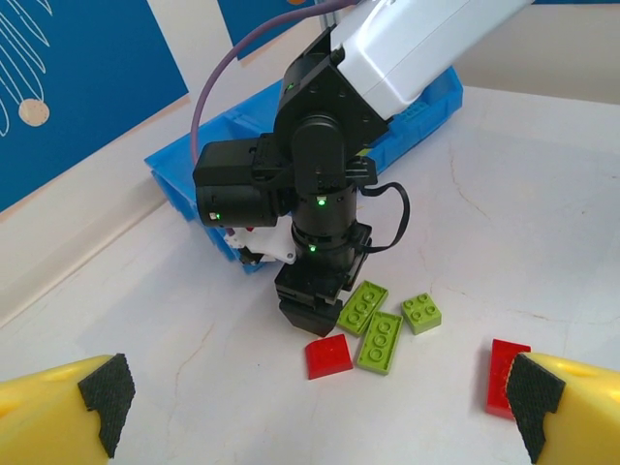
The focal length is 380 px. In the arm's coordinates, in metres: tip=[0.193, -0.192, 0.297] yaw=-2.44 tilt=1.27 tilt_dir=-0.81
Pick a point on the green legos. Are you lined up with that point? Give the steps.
Green legos: pixel (381, 342)
Where the gripper would land if it went straight down: below the image
Gap right in the image ≈ 0.010 m
Gap up in the image ≈ 0.165 m
Image right, in the arm's axes = (cos(yaw), sin(yaw)) = (cos(-2.44), sin(-2.44)) = (-0.764, -0.645)
Image up, in the arm's axes = (-sin(yaw), cos(yaw)) = (0.645, -0.764)
Move = gap right * image right + gap up * image up = 0.010 * (-0.764, -0.645) + 0.165 * (0.645, -0.764) = (0.099, -0.133) m
New position = tip + move = (0.193, -0.192) + (0.099, -0.133) = (0.292, -0.325) m
Distance to move = sqrt(0.099^2 + (-0.133)^2) = 0.166 m
Lined up (within 0.02 m)? 0.166 >= 0.02, so no
